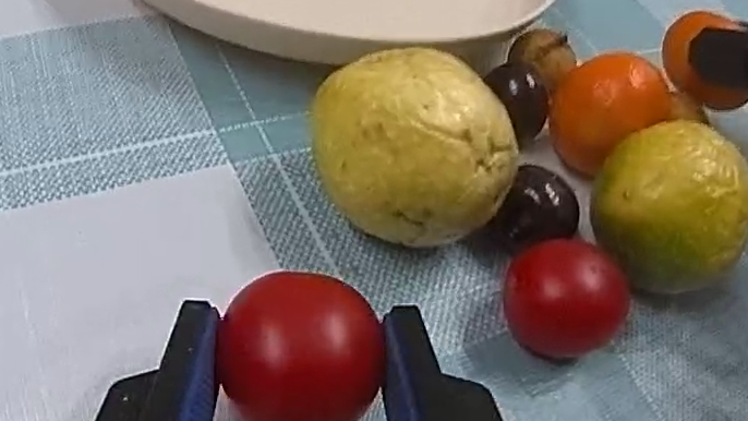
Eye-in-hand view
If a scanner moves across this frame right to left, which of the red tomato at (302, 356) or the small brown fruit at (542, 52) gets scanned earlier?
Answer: the small brown fruit
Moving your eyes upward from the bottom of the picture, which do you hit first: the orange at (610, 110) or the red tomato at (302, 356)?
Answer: the red tomato
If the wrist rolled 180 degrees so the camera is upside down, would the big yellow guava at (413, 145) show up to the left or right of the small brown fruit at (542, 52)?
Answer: right
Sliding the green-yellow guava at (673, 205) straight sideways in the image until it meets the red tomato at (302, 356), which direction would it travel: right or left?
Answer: left
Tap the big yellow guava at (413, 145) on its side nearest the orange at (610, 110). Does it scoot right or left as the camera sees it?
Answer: left
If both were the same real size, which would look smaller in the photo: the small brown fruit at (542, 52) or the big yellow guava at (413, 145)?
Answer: the small brown fruit
